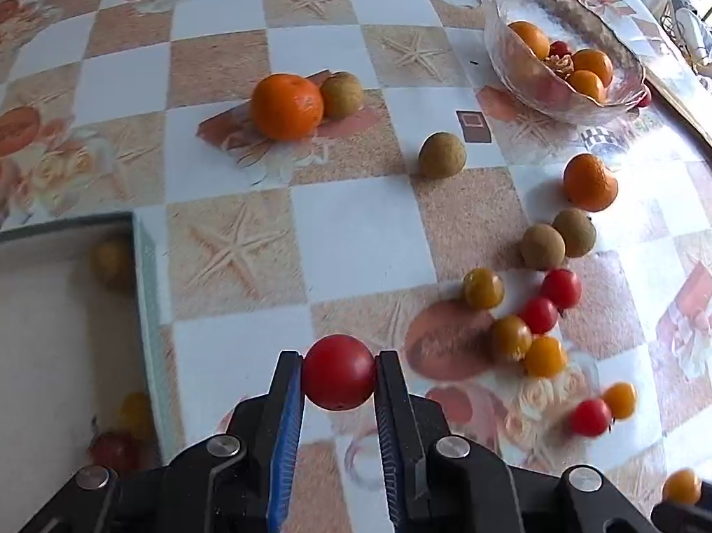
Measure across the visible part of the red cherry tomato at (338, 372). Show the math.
Physical size ≈ 2.1 cm
Endpoints: (338, 334), (338, 410)
Size in pixels = 410 - 334 = 76 px
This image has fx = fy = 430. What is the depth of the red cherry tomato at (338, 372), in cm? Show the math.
Distance = focal length × physical size / size in pixels = 430 × 2.1 / 76 = 11.9 cm
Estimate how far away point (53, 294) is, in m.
0.184
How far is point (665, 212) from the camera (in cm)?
25.4
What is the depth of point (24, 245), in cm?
17.0
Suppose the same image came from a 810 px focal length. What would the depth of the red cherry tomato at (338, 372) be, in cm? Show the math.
Distance = focal length × physical size / size in pixels = 810 × 2.1 / 76 = 22.4 cm
